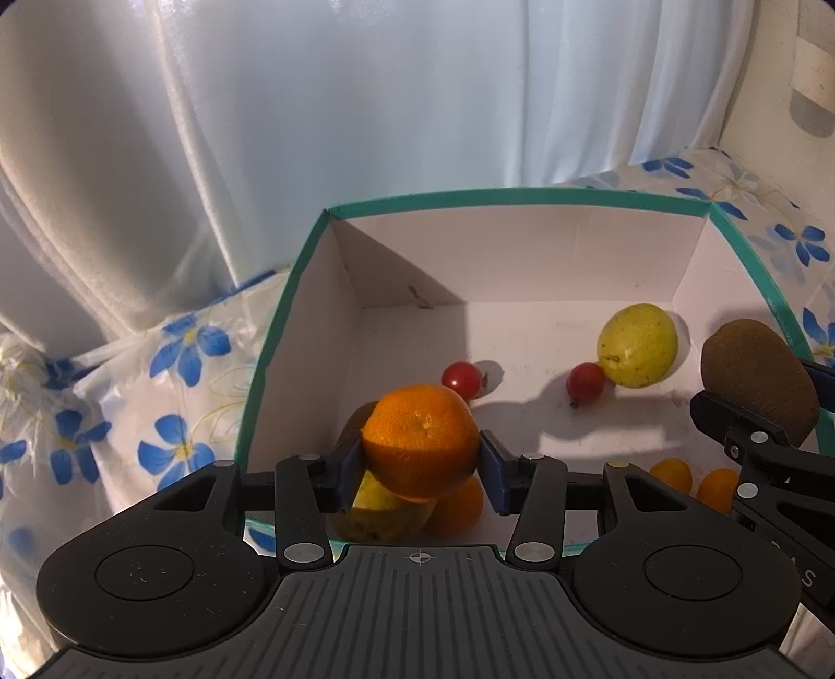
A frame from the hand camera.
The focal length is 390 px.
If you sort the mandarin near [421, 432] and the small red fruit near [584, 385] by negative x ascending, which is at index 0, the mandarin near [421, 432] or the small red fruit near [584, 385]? the small red fruit
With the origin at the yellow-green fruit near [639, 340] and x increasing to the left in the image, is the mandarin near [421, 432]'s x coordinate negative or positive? positive
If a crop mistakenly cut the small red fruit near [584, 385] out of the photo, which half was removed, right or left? right
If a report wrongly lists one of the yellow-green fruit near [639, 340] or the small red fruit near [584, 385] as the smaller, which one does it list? the yellow-green fruit
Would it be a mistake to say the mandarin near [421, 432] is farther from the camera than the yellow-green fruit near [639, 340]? yes
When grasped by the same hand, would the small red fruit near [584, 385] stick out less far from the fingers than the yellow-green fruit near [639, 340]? yes
